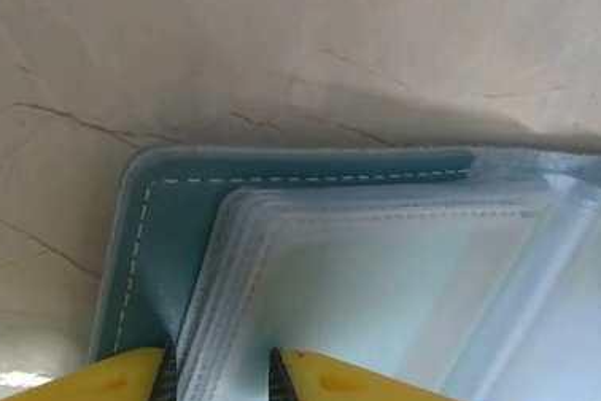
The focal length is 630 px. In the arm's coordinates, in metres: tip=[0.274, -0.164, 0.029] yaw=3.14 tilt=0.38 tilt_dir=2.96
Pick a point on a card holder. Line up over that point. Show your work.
Card holder: pixel (356, 287)
Going straight down, the gripper lands at: (224, 380)
Gap right in the picture ~ 0.022 m
Gap up in the picture ~ 0.011 m
Picture right, in the arm's axes = (cos(yaw), sin(yaw)) = (cos(3.14), sin(3.14)) = (-1.000, 0.002)
Picture up, in the arm's axes = (-sin(yaw), cos(yaw)) = (-0.002, -1.000)
Move = gap right * picture right + gap up * picture up = 0.022 * (-1.000, 0.002) + 0.011 * (-0.002, -1.000) = (-0.022, -0.011) m
Goal = tip + move = (0.274, -0.164) + (-0.022, -0.011) = (0.252, -0.175) m
Distance to move = sqrt((-0.022)**2 + (-0.011)**2) = 0.025 m
Already lined up (within 0.02 m)? 0.025 >= 0.02, so no
